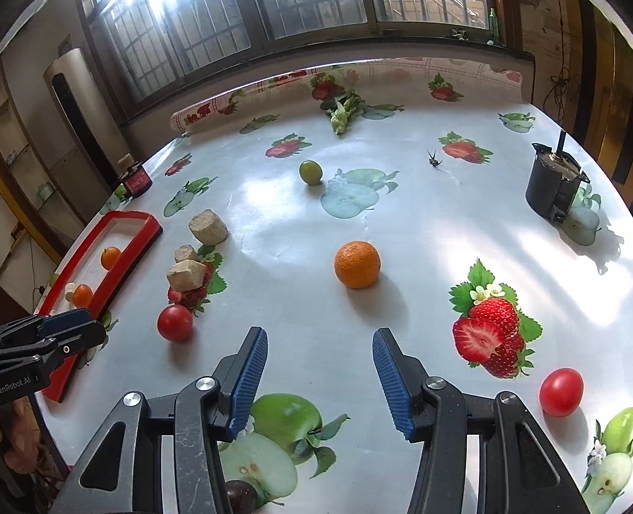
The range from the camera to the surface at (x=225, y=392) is 7cm.
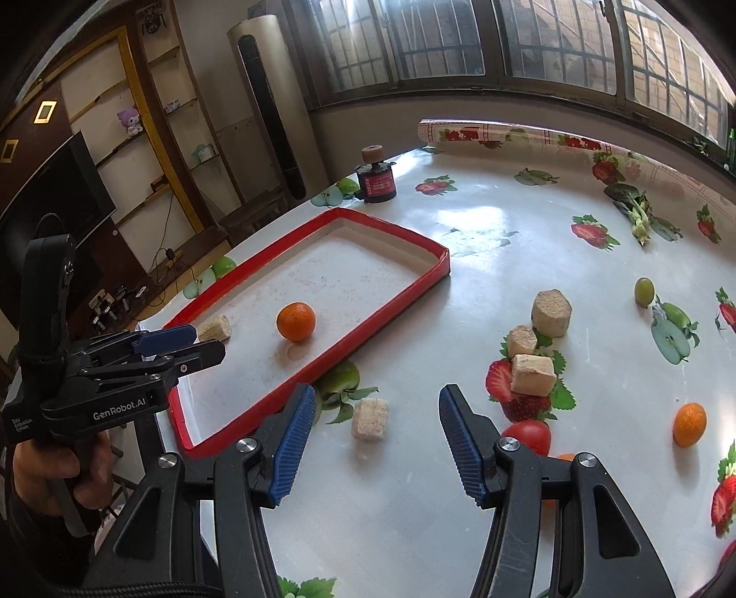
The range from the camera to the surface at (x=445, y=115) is 118cm.
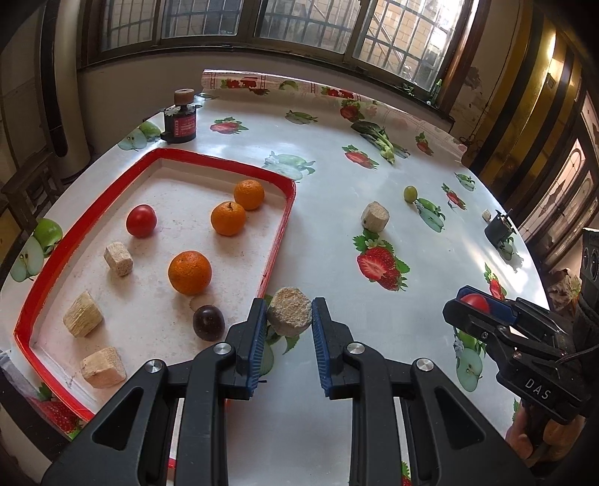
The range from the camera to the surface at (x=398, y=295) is 23cm.
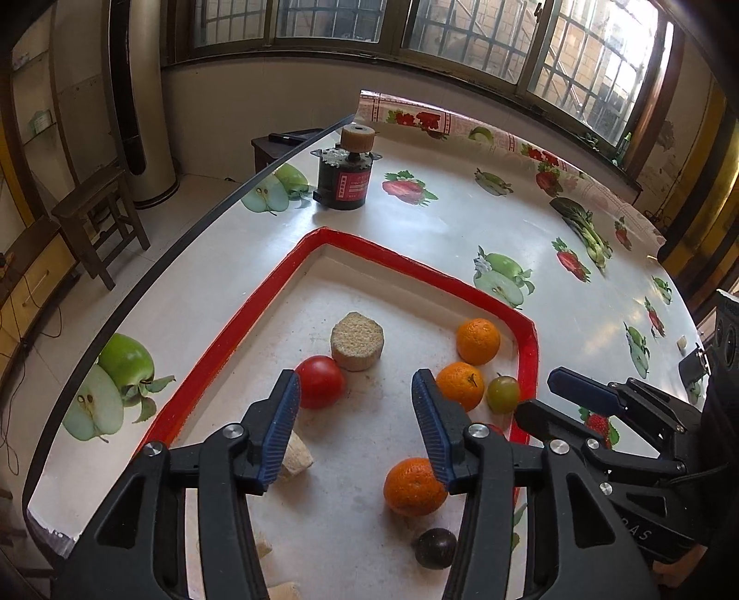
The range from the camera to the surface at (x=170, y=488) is 5cm.
